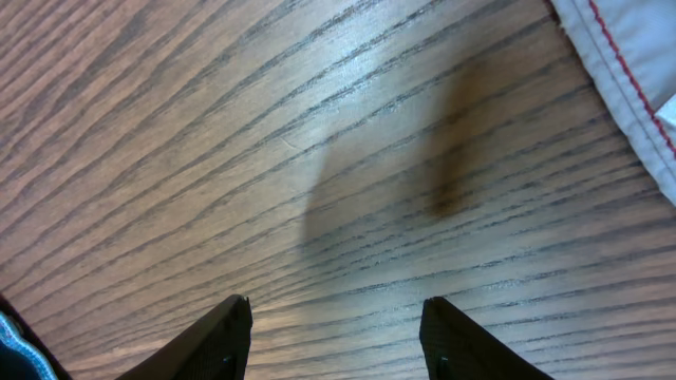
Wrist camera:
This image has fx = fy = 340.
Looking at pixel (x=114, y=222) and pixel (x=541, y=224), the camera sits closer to pixel (x=541, y=224).
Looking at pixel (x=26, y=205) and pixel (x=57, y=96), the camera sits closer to pixel (x=57, y=96).
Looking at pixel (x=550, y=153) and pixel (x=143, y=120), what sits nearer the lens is pixel (x=550, y=153).
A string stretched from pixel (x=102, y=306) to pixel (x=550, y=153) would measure 208 millimeters.
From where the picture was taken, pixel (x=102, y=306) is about 172 millimeters away.
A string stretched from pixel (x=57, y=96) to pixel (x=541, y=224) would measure 184 millimeters.
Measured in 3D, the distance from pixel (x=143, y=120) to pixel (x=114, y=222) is 52 millimeters.
